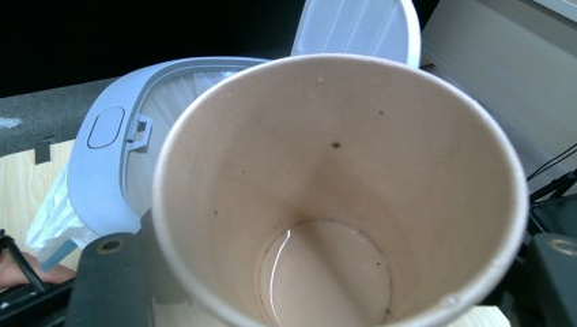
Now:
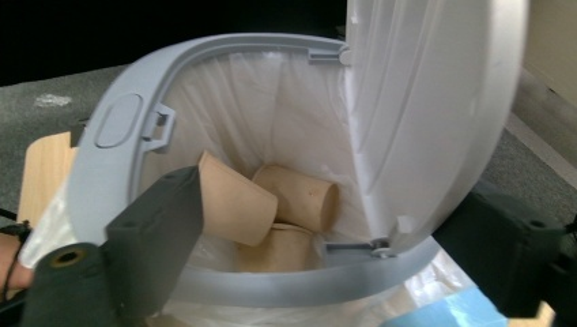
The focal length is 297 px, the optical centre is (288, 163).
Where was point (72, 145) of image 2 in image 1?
[38, 161]
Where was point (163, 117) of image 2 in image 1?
[142, 124]
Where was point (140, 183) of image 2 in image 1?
[128, 175]
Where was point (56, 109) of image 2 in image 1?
[3, 131]
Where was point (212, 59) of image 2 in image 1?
[179, 78]
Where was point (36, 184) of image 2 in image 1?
[0, 201]
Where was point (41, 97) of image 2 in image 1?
out of view
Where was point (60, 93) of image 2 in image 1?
[8, 115]
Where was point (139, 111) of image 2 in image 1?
[122, 119]
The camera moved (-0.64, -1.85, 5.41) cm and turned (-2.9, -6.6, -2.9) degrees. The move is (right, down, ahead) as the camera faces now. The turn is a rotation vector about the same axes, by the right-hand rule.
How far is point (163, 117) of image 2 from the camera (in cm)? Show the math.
Match in image 1: (142, 124)
Lens distortion: small
Without the rotation = (142, 124) rotated by (2.9, 6.6, 2.9) degrees = (184, 105)
Parallax in x = 184 - 163 = 21 px
Pixels from centre = 184 - 288 = -104 px
Depth = (focal length * move right - pixels from centre * move ahead) / parallax = (297 * (-0.64) - (-104) * 5.41) / 21 = (-190.08 - (-562.64)) / 21 = 372.56 / 21 = 17.7 cm
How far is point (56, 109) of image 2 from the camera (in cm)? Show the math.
Match in image 1: (3, 131)
Lens distortion: small
Without the rotation = (3, 131) rotated by (2.9, 6.6, 2.9) degrees = (63, 107)
Parallax in x = 63 - 56 = 7 px, too small to triangulate
Depth by eye ~ 135.4 cm
